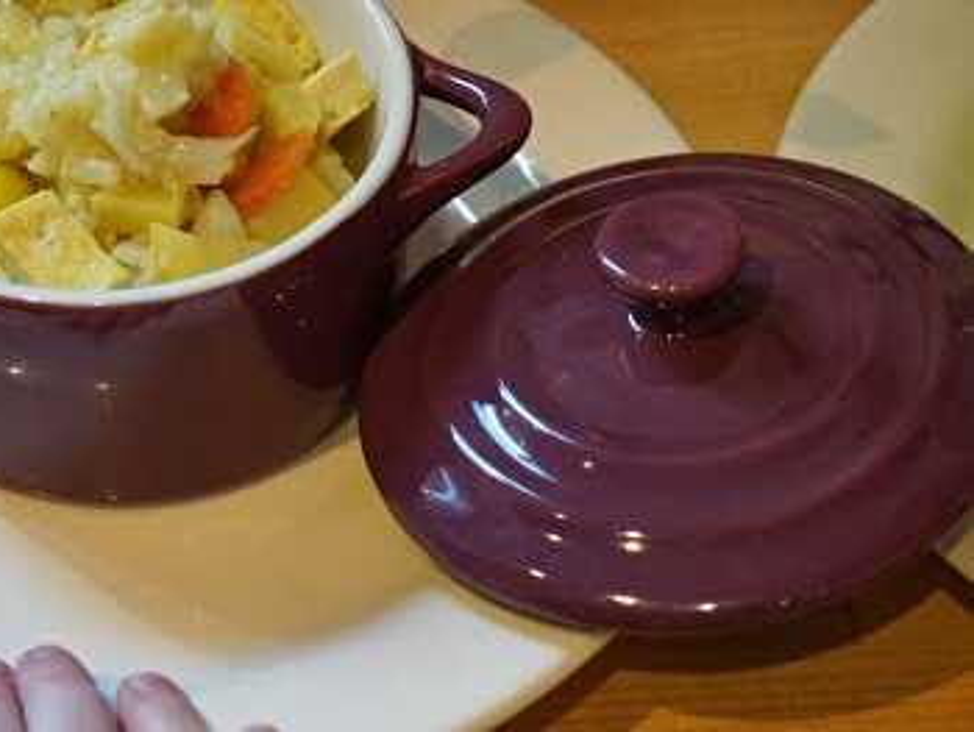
Hey, how wide's the lid knob at 669,249? (in inches) Digits only.
1

Report the depth value at the lid knob at 669,249. (in inches) Digits only.
19

What's the straight distance from the carrot slice at 271,171 over to the yellow potato piece at 48,246? (in inches) Digits only.
2

